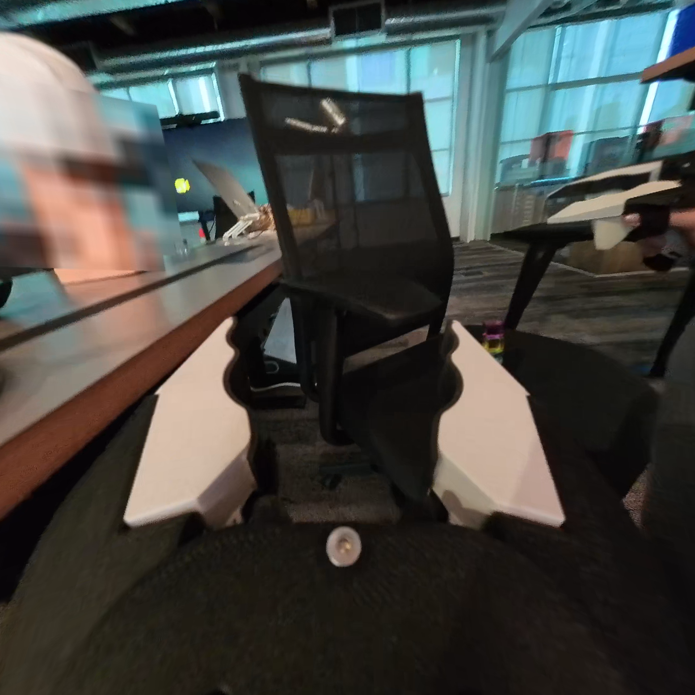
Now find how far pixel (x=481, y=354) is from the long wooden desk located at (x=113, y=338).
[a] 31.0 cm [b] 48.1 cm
a
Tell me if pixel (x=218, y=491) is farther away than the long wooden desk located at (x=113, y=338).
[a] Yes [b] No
b
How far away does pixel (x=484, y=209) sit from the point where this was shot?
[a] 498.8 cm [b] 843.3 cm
a
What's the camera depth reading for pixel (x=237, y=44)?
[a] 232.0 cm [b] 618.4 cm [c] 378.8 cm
c
